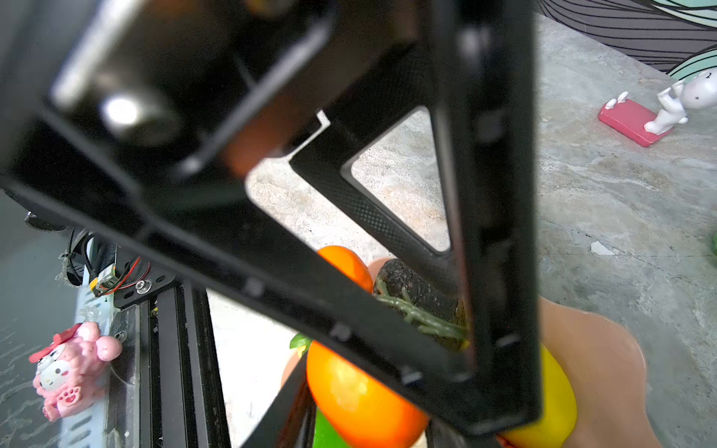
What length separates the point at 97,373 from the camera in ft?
0.763

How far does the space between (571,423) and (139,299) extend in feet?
1.325

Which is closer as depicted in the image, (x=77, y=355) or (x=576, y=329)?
(x=576, y=329)

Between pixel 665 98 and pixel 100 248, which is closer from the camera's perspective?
pixel 665 98

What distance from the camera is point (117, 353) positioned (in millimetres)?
239

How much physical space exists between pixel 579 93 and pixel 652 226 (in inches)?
8.50

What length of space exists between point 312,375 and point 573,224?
324mm

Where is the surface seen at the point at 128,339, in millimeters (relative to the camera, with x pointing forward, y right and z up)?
(266, -255, -118)

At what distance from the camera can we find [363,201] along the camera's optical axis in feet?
0.306

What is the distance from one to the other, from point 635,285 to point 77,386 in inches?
20.33

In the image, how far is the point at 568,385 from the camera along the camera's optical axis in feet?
0.522

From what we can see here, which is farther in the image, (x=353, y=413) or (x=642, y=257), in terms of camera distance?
(x=642, y=257)

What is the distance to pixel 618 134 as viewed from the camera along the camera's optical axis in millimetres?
336

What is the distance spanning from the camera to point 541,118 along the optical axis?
364mm

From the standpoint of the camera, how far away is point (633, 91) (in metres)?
0.373

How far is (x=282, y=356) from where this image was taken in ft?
0.805

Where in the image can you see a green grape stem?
(427, 324)

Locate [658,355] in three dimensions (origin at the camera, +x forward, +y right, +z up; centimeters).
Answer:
(21.6, 24.9, -11.0)
